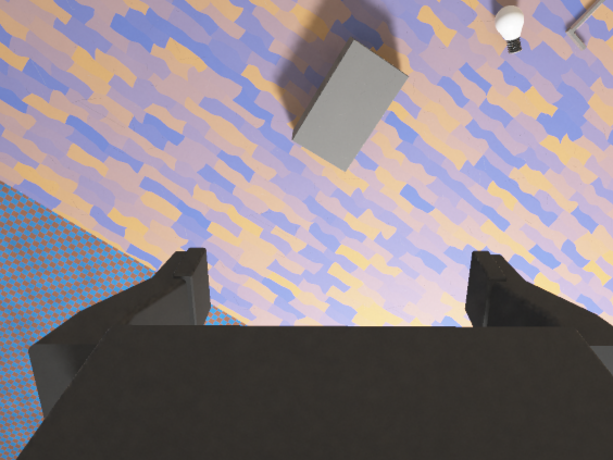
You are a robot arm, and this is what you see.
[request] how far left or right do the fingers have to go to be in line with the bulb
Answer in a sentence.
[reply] The left/right displacement of the bulb relative to the tool tip is 0.15 m right.
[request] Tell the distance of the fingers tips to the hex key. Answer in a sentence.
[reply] Measured from the fingertips, the hex key is 0.39 m away.
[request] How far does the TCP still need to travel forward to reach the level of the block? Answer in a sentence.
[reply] Measured along the approach axis, the fingertips are short of the block by 0.27 m.
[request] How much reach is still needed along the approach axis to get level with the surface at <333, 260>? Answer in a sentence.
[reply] Depth-wise, along the approach, the surface at <333, 260> lies in front of the fingers by 0.31 m.
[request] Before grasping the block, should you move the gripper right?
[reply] Yep
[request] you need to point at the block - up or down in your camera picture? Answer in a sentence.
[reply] In the wrist camera frame, the gripper points at the block by going up.
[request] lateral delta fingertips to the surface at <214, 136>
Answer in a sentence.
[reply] The horizontal offset in the image from the tool tip to the surface at <214, 136> is 0.11 m left.
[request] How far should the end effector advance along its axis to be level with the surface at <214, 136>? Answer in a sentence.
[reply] In the gripper's forward direction, the gap from the tips to the surface at <214, 136> measures 0.31 m.
